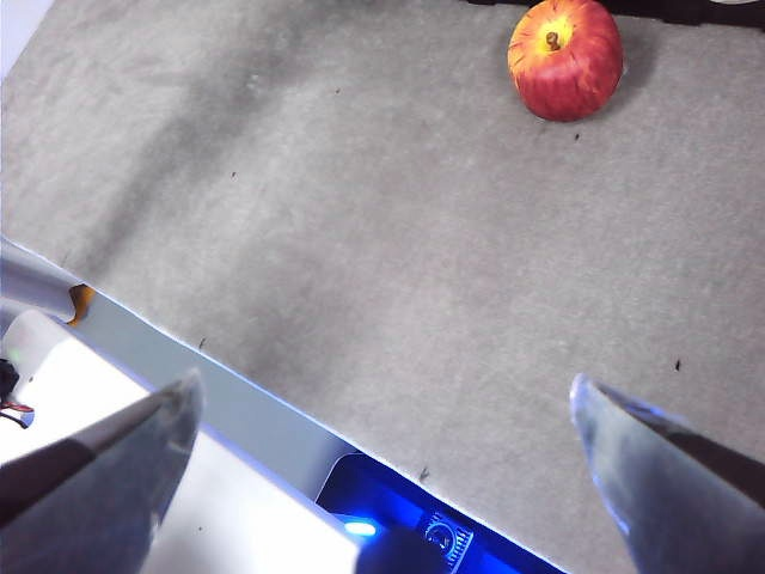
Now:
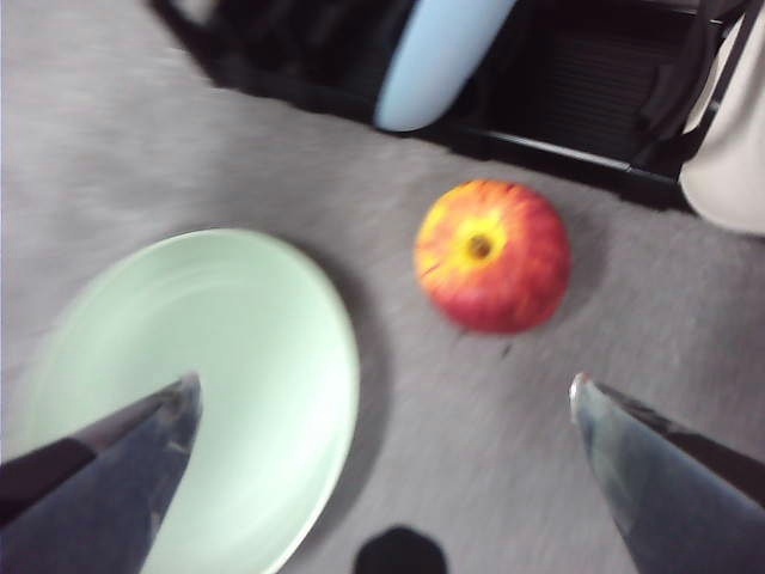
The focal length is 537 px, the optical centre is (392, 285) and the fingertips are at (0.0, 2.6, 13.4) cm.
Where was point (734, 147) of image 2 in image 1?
out of view
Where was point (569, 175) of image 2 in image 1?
[625, 10]
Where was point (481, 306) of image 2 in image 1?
[554, 80]
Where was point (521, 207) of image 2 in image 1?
[583, 7]
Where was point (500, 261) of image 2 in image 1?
[567, 46]
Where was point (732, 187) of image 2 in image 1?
out of view
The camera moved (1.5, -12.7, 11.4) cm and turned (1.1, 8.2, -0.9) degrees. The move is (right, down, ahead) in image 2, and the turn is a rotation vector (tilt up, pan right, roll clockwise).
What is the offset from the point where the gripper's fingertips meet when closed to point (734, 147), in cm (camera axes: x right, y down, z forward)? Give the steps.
Same point in image 1: out of view, so can't triangulate
Depth ≈ 25.7 cm
Right of the camera = (x - centre x) × depth / focal length = (734 - 392) × 25.7 / 537 = 16.4 cm
Down from the camera = (y - centre y) × depth / focal length = (147 - 285) × 25.7 / 537 = -6.6 cm
From the fingertips = (right, down, depth) - fingertips = (16.4, -6.6, 25.7) - (0.0, 2.6, 13.4) = (16.4, -9.2, 12.3) cm
Between the fingers? no
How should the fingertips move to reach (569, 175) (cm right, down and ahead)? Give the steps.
Same point in image 1: (625, 10)
Lens distortion: small
Corrected for the turn = (625, 10) rotated by (-1.1, -8.2, 0.9) degrees = (541, 39)
Parallax in y = 39 - 175 = -136 px
Pixels from centre = 39 - 285 = -246 px
Depth = (focal length × move down - pixels from centre × move ahead) / parallax = (537 × (-12.7) - (-246) × 11.4) / (-136) = (-6819.9 - (-2804.4)) / (-136) = -4015.5 / (-136) = 29.5 cm
Right of the camera = (x - centre x) × depth / focal length = (569 - 392) × 29.5 / 537 = 9.7 cm
Down from the camera = (y - centre y) × depth / focal length = (175 - 285) × 29.5 / 537 = -6.0 cm
From the fingertips = (right, down, depth) - fingertips = (9.7, -6.0, 29.5) - (0.0, 2.6, 13.4) = (9.7, -8.6, 16.1) cm
Between the fingers? no
